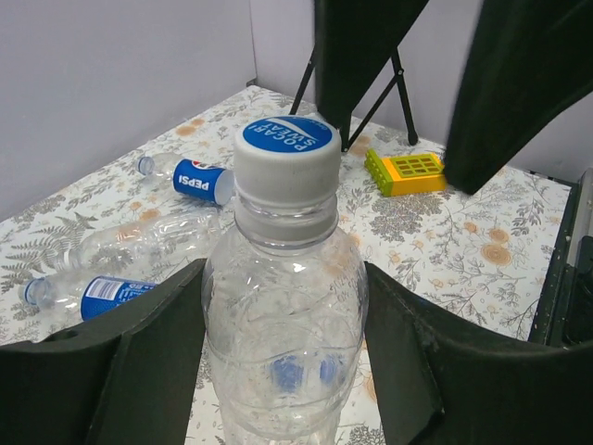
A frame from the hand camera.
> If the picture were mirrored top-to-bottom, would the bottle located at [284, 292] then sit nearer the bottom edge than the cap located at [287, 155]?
no
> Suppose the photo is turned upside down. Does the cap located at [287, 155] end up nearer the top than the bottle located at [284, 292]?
no
